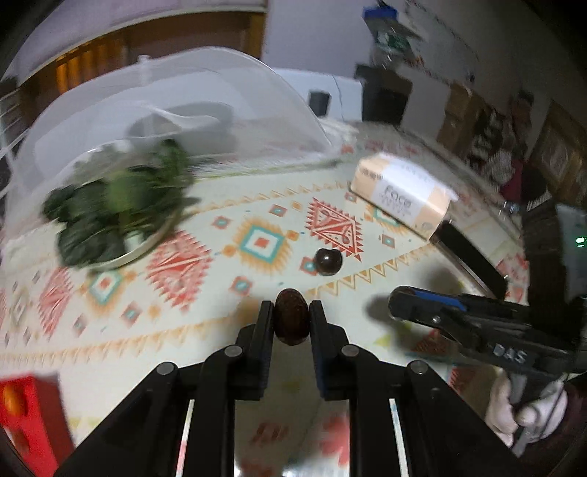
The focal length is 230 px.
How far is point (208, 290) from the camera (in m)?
0.20
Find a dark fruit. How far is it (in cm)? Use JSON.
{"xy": [327, 259], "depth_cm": 21.0}
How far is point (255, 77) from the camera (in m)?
0.28
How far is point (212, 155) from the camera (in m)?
0.29
